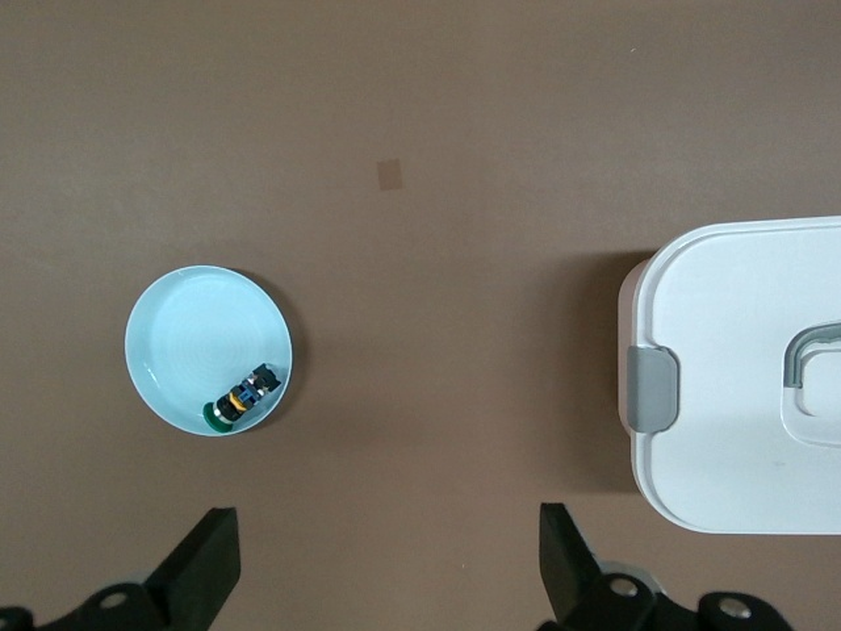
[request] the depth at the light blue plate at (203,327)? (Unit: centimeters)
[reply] 56 cm
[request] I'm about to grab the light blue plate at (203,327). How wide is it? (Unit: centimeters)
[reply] 18 cm
